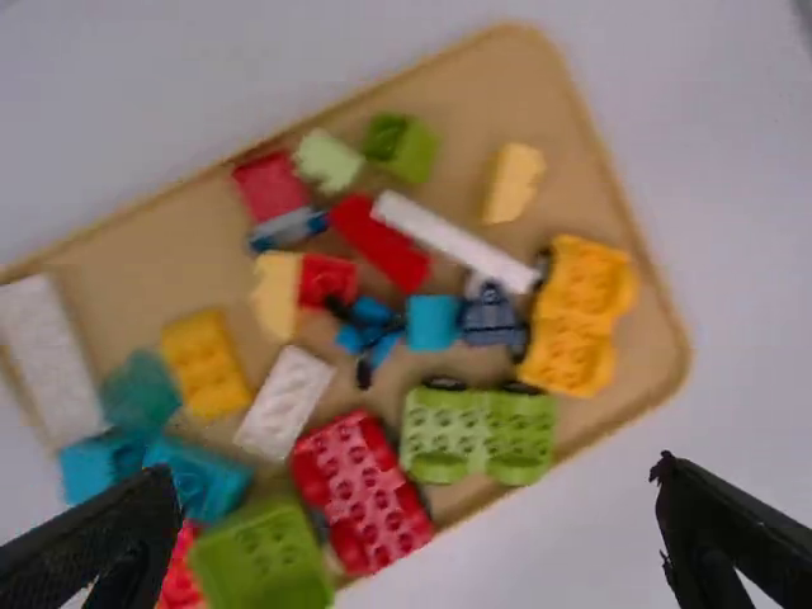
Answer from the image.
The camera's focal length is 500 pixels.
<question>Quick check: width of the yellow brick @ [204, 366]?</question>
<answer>Measured across, the yellow brick @ [204, 366] comes to 1.5 inches.</answer>
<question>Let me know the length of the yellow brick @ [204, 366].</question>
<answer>From one end to the other, the yellow brick @ [204, 366] is roughly 2.5 inches.</answer>
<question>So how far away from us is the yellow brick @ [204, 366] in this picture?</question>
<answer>The range from the camera to the yellow brick @ [204, 366] is 11.4 inches.</answer>
